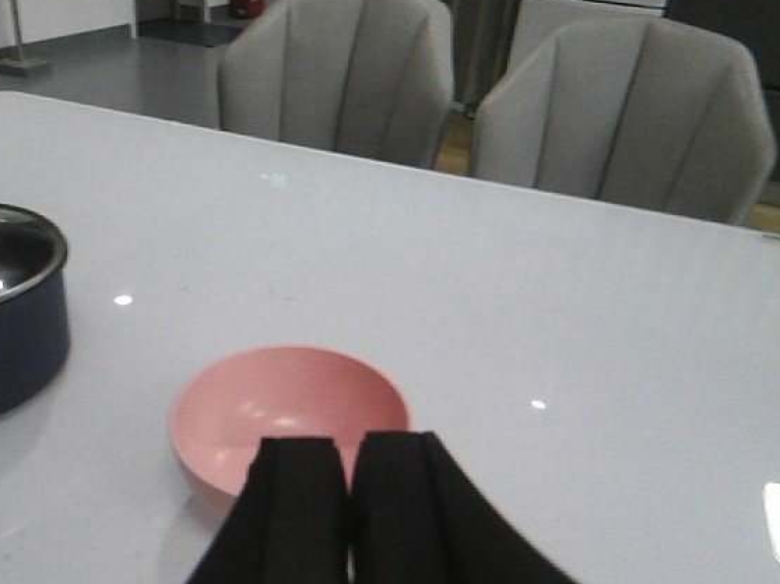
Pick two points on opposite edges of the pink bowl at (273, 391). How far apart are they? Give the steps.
True size ≈ 13.0 cm
Edges: (175, 446), (396, 390)
Size in the image = √((396 - 175)² + (446 - 390)²) = 228 px
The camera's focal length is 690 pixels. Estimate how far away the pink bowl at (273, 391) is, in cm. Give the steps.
Depth = focal length × true size / size in the image = 690 × 13.0 / 228 = 39.3 cm
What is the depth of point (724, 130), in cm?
109.2
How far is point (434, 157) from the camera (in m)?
1.250
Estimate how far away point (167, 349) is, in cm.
52.7
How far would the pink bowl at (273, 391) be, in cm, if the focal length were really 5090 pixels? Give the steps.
Depth = focal length × true size / size in the image = 5090 × 13.0 / 228 = 290.2 cm
